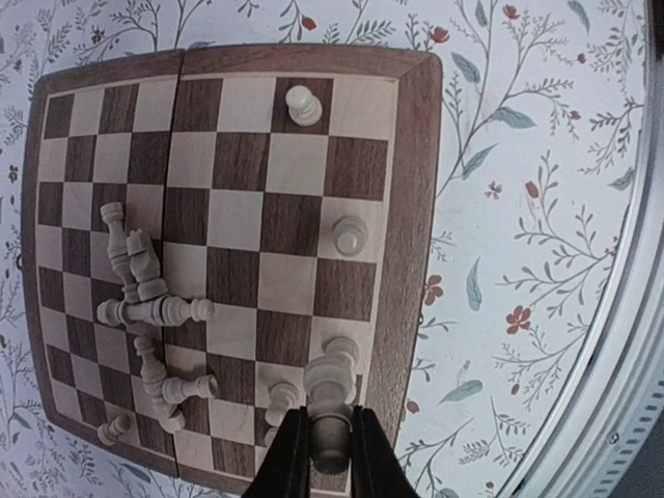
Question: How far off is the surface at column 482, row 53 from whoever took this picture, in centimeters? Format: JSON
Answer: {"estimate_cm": 18.0}

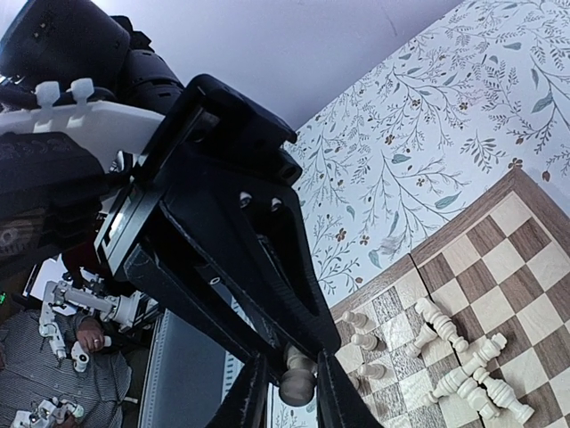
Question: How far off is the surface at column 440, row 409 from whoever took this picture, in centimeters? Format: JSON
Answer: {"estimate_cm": 18.8}

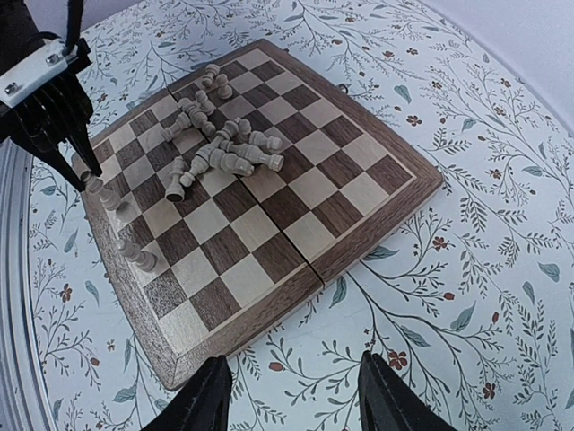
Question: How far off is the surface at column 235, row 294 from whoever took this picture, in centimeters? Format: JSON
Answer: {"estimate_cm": 21.6}

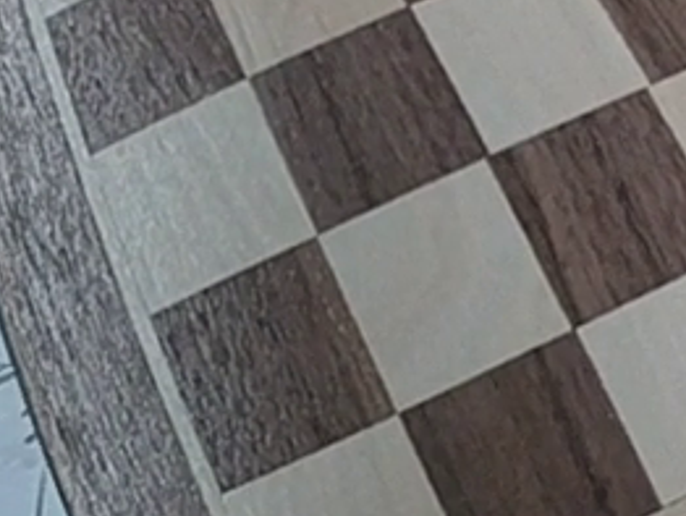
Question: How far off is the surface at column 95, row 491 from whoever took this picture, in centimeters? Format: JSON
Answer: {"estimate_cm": 13.3}

